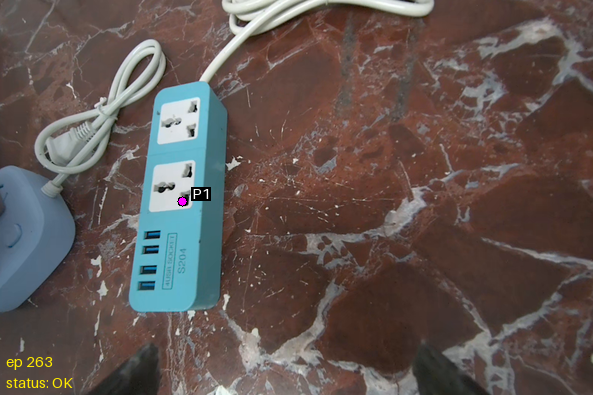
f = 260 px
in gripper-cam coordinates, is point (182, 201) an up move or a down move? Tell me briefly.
To point right at point (182, 201), the image-frame shift for the gripper is up.

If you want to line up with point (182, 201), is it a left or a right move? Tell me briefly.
From the hand's current position, point (182, 201) is to the left.

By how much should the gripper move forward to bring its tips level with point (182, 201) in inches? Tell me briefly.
Along the gripper's pointing direction, point (182, 201) lies ahead of the fingertips by 3.9 inches.

